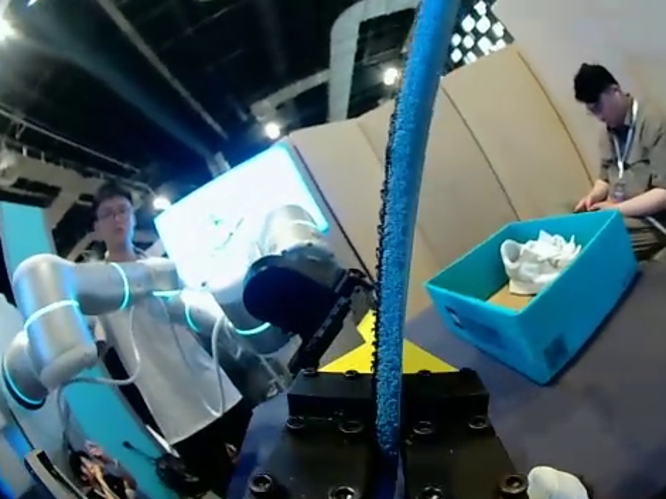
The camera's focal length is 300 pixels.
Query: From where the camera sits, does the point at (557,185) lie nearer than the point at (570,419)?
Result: No
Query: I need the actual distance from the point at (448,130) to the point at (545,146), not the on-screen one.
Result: I get 0.87 metres.
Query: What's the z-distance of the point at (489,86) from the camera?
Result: About 2.00 metres.
